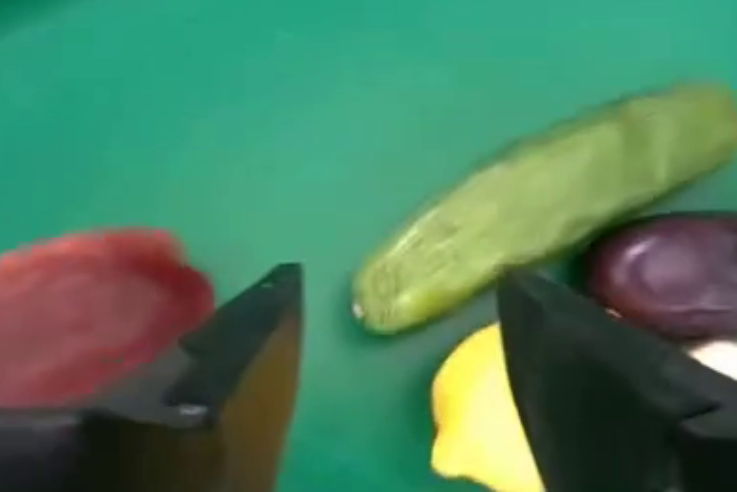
Q: left or right to line up w/ the cucumber at column 546, row 198?
A: Right.
Q: depth from camera for the cucumber at column 546, row 198
A: 20.0 centimeters.
